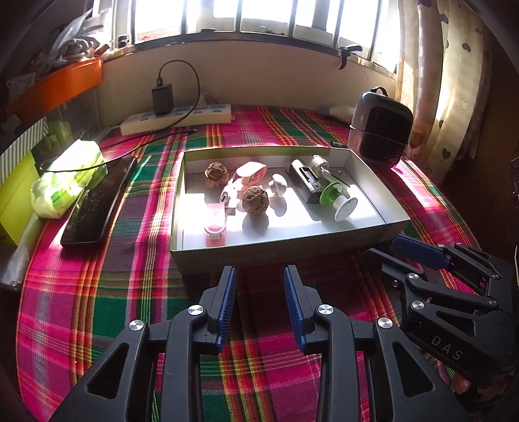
If the walnut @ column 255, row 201 were perfectly sharp in this shot, would any blur on the power strip come from it being behind the focus or in front of the focus?
=> behind the focus
Would a student be correct in claiming the camera is closer to the walnut than to the power strip?
=> yes
